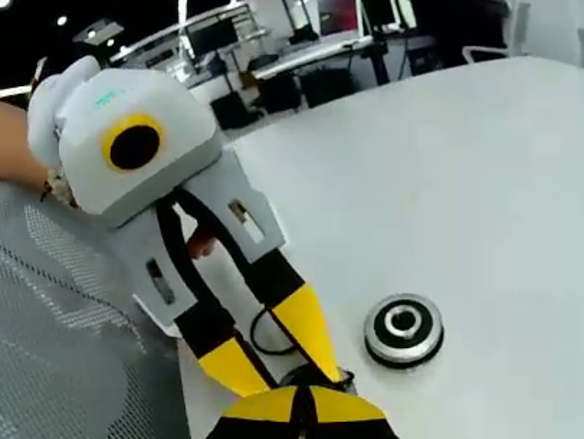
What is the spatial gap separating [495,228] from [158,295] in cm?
23.8

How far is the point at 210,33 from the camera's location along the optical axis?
3.17m

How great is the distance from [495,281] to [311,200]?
19.8 cm

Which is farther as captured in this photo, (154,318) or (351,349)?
(351,349)

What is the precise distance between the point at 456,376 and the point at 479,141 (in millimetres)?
306

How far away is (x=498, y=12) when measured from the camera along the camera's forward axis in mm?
1446

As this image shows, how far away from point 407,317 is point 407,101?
503mm

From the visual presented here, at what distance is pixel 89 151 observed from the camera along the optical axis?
4.03 inches

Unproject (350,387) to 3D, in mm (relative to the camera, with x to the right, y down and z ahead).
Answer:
(28, 81, 129)

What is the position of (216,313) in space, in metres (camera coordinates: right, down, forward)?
(-0.035, 0.043, 0.132)

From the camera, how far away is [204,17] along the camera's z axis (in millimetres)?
3902

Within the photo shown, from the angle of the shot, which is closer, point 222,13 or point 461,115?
point 461,115

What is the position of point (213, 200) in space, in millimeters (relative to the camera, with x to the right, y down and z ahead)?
(-40, -10, 151)

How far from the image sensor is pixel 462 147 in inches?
12.76

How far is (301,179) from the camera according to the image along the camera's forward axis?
1.207 ft

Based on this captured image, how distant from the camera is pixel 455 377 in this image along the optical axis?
128 mm

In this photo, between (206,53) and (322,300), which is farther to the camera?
(206,53)

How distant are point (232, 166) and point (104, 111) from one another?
0.07 m

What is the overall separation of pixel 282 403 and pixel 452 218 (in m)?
0.21

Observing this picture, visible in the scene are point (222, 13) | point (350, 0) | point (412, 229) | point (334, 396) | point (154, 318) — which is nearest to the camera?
point (334, 396)

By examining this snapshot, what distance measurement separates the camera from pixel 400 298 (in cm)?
16.1

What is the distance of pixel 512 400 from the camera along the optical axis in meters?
0.10

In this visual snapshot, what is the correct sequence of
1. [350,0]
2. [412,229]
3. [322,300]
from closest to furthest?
[322,300] → [412,229] → [350,0]
